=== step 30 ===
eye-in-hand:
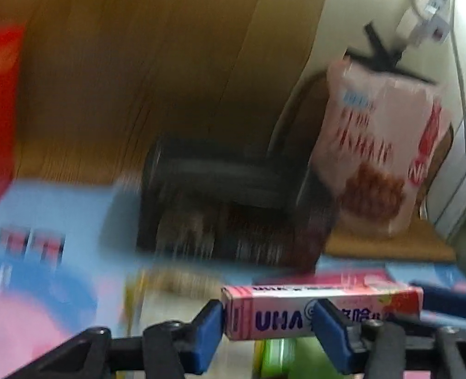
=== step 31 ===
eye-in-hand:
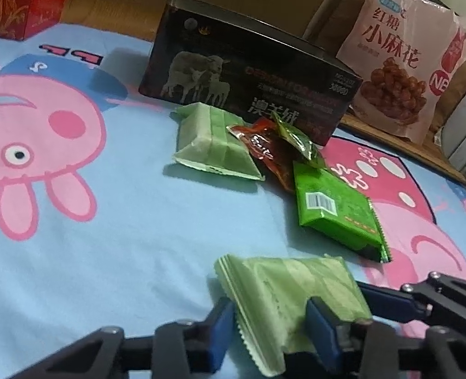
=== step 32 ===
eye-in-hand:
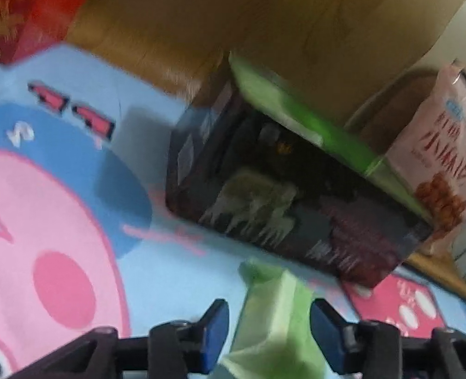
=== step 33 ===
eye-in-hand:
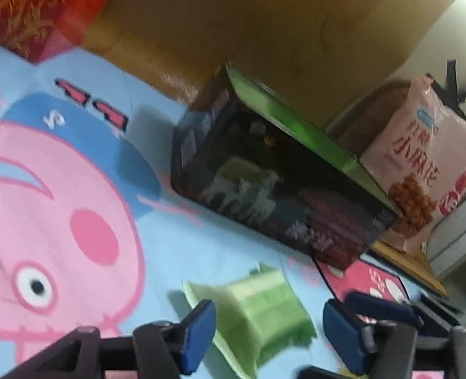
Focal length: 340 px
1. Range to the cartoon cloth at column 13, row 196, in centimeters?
Estimated at 15.3 cm.
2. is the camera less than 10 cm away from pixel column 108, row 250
nope
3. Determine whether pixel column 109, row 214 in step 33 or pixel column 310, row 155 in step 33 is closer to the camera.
That would be pixel column 109, row 214 in step 33.
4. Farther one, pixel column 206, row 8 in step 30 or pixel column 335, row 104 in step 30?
Pixel column 335, row 104 in step 30, by depth.
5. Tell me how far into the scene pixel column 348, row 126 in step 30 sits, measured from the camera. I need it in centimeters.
That's 43.2 cm.
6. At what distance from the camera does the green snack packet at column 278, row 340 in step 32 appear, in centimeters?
14.4 cm or so.
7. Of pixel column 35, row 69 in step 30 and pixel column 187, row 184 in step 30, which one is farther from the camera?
My answer is pixel column 35, row 69 in step 30.
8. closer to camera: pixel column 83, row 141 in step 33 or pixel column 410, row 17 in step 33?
Pixel column 83, row 141 in step 33 is nearer the lens.
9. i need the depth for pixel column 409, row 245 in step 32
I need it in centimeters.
About 24.9 cm.
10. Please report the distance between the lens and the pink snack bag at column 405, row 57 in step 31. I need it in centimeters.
Maybe 43.6 cm.
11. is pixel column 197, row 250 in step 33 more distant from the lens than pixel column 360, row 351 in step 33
yep
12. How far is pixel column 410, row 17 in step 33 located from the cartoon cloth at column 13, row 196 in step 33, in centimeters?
Just about 46.8 cm.
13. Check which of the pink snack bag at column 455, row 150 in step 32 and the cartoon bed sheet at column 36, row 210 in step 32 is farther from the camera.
The pink snack bag sits farther back.
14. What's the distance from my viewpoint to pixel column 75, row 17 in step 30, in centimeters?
The camera is 33.9 cm from pixel column 75, row 17 in step 30.
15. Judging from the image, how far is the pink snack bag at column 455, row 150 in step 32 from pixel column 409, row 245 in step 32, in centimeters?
21.8 cm or so.
